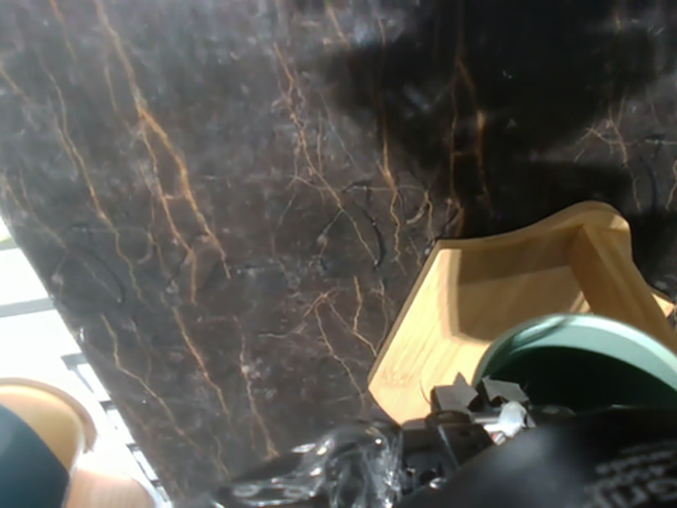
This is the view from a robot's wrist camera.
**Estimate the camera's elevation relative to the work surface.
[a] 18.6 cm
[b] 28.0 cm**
b

